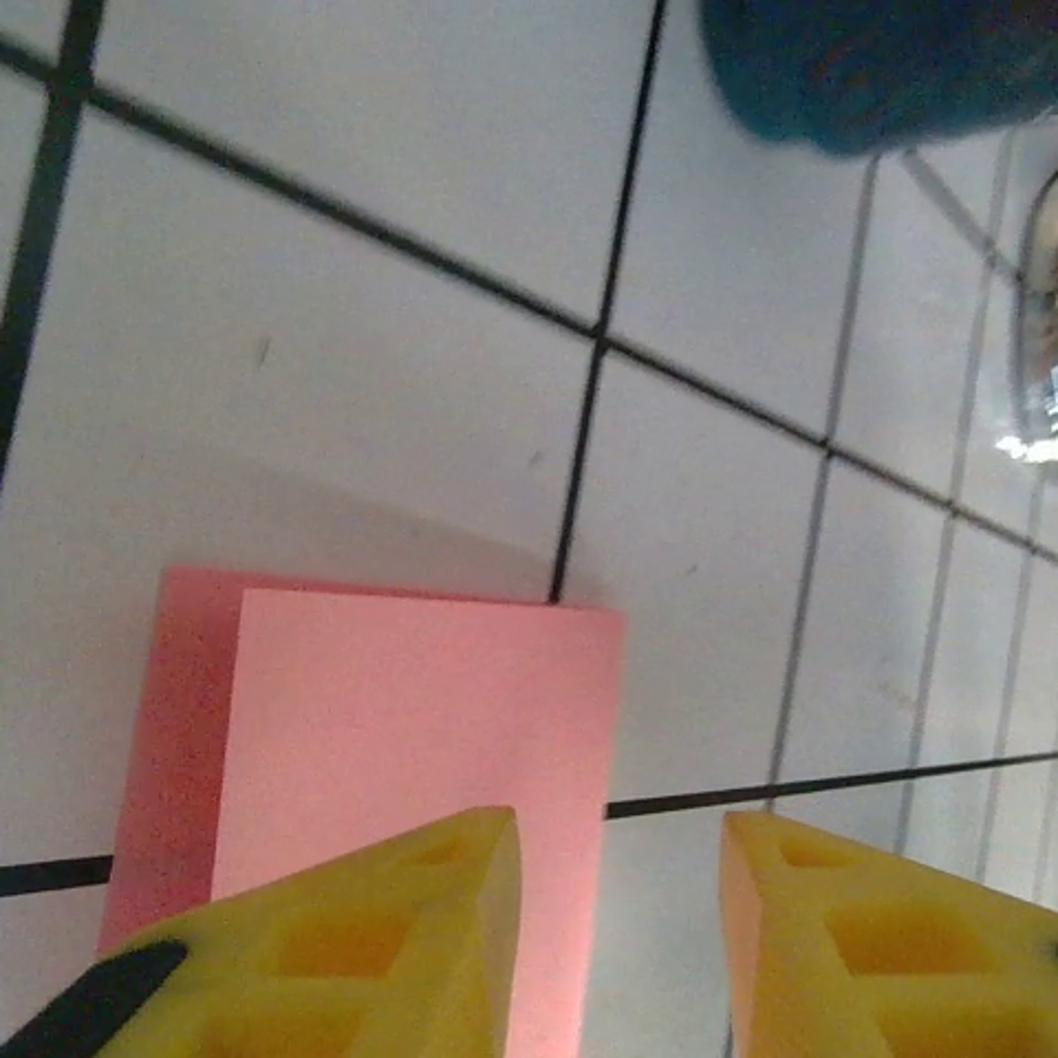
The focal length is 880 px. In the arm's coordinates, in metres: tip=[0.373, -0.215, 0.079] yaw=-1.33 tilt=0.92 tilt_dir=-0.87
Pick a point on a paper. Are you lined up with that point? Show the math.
Paper: pixel (411, 750)
Where the gripper would land, going straight down: (331, 738)
Offset right in the picture ≈ 0.014 m
Offset up in the picture ≈ -0.006 m
Picture right, in the arm's axes = (cos(yaw), sin(yaw)) = (cos(-1.33), sin(-1.33)) = (0.238, -0.971)
Picture up, in the arm's axes = (-sin(yaw), cos(yaw)) = (0.971, 0.238)
Move = offset right × picture right + offset up × picture up = 0.014 × (0.238, -0.971) + (-0.006) × (0.971, 0.238) = (-0.002, -0.015) m
Goal = tip + move = (0.373, -0.215) + (-0.002, -0.015) = (0.371, -0.230) m
Distance to move = √((-0.002)² + (-0.015)²) = 0.015 m
Lined up (within 0.02 m)? 0.015 < 0.02, so yes
